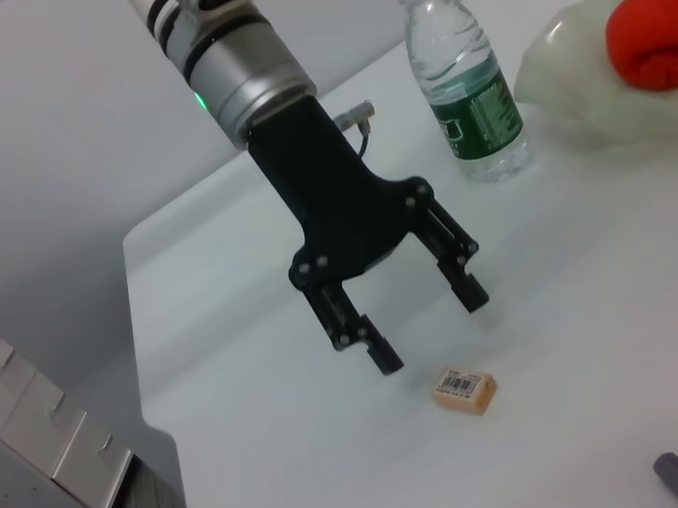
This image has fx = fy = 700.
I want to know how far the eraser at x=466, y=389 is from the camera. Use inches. 15.7
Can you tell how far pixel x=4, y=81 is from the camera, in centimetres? 80.4
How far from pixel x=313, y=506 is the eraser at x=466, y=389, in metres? 0.112
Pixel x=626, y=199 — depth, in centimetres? 47.3
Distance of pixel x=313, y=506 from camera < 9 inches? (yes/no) No.
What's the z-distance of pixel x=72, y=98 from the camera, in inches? 33.0
